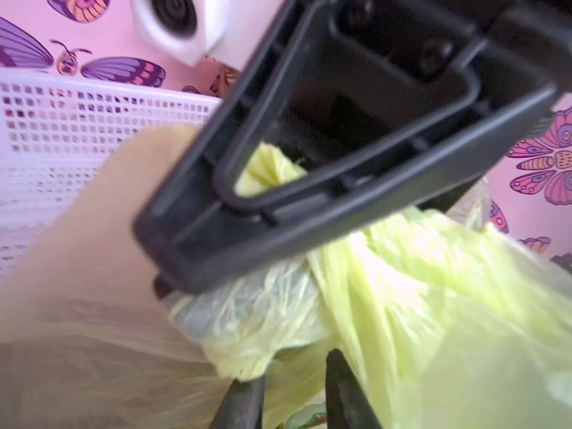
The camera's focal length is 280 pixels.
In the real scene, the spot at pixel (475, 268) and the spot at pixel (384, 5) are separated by 0.067 metres, point to point.
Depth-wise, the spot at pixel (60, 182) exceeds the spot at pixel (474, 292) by 0.303 metres.
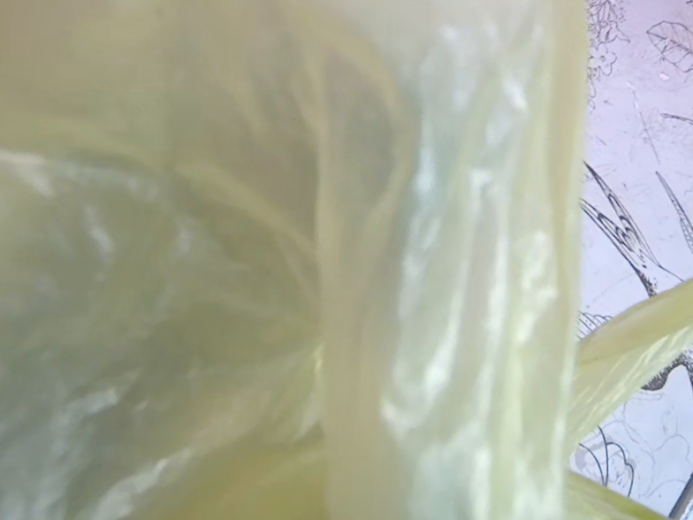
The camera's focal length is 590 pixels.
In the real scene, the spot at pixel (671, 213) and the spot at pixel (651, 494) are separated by 0.139 metres, point to point.
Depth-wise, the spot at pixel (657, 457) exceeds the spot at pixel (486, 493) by 0.213 metres.
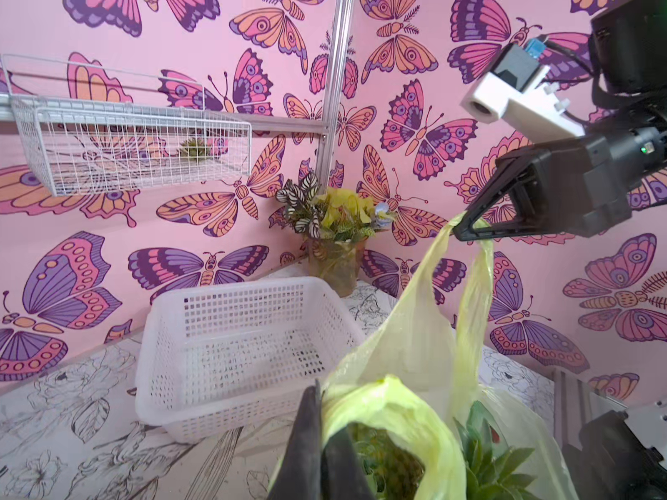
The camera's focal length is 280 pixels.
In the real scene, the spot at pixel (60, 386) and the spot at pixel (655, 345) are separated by 1.065 metres, point to point.
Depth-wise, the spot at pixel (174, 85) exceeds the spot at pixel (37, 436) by 0.125 metres.
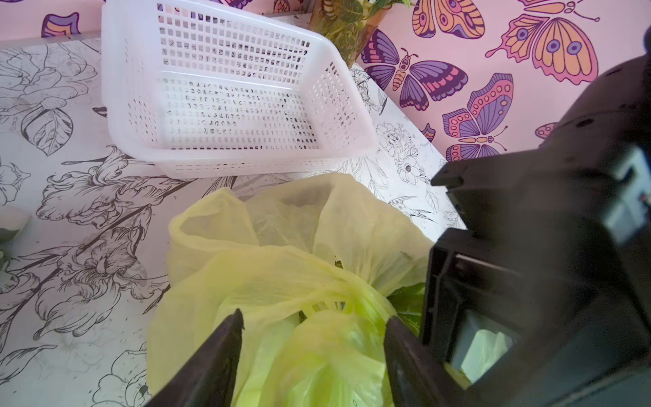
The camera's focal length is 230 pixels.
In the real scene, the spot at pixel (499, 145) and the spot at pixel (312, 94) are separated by 0.511 metres, point to point.
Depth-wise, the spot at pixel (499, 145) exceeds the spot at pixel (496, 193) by 0.509 metres.
